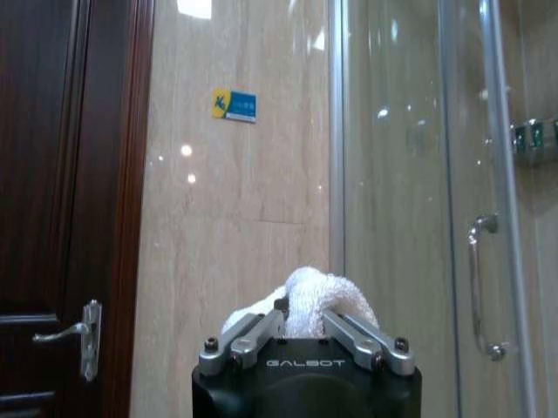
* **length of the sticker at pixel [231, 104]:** 12cm
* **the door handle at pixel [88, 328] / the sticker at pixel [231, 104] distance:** 57cm
